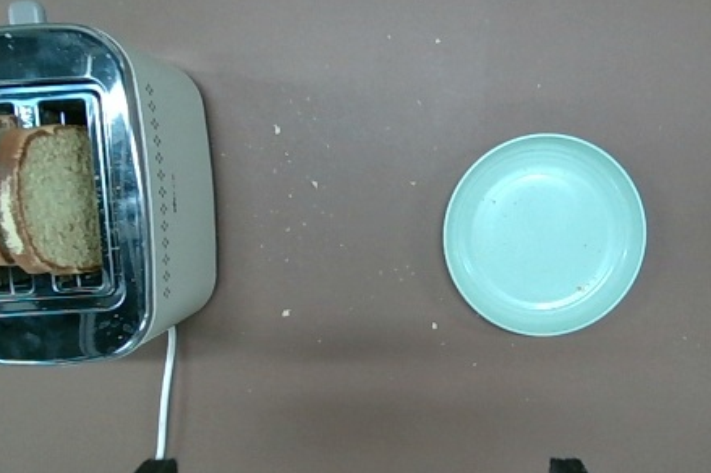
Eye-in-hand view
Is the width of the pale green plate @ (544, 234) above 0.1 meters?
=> yes
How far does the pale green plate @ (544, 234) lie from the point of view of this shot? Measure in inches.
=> 24.7 inches
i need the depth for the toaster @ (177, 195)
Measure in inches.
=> 20.4 inches
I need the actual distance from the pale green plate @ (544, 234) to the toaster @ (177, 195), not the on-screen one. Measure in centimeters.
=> 34.7 centimeters
